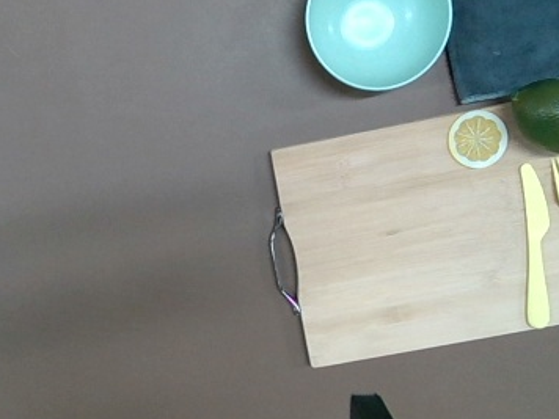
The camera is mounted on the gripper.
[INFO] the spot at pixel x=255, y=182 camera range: 63 cm.
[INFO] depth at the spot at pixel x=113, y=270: 63 cm.
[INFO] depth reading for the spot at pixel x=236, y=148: 62 cm.
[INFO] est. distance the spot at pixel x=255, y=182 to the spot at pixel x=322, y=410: 26 cm.
